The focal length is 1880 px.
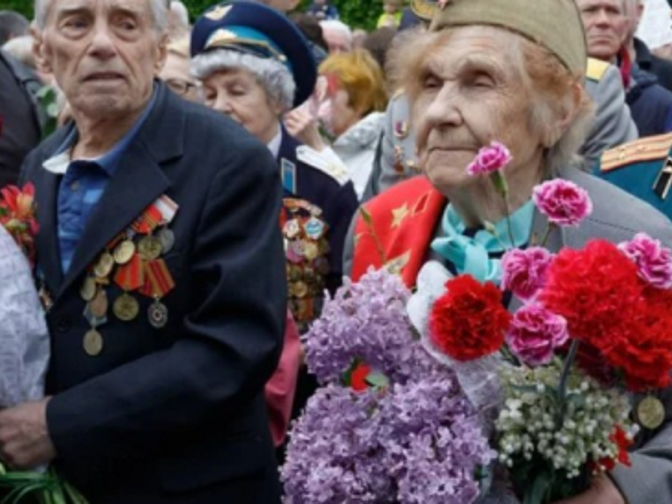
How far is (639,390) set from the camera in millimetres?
3341

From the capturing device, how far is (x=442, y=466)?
10.7 feet

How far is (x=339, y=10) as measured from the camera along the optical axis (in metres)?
18.1

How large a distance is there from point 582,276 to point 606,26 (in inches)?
198

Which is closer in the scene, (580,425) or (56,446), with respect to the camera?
(580,425)

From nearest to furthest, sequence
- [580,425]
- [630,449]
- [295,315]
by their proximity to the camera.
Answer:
[580,425]
[630,449]
[295,315]

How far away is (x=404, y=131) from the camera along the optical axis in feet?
22.7

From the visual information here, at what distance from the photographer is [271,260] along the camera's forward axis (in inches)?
170

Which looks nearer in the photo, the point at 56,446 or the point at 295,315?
the point at 56,446

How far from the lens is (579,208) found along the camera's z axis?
3371 millimetres

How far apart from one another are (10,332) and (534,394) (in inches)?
57.6

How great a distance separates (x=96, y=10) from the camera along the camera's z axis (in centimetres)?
449

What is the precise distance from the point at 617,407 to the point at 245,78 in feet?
13.0

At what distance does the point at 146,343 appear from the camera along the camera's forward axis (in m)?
4.32

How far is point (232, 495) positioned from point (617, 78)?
332 centimetres

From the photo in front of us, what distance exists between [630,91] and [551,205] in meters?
5.25

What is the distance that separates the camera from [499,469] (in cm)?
348

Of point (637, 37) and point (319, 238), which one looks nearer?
point (319, 238)

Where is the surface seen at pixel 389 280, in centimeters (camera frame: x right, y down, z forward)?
(10, 5, 345)

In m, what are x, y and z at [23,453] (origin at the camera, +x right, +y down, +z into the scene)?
(-0.70, 0.45, 4.25)

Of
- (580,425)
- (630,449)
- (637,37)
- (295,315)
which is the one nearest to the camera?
(580,425)

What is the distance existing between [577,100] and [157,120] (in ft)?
3.39

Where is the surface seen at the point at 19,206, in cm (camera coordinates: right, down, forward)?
(-74, -11, 445)
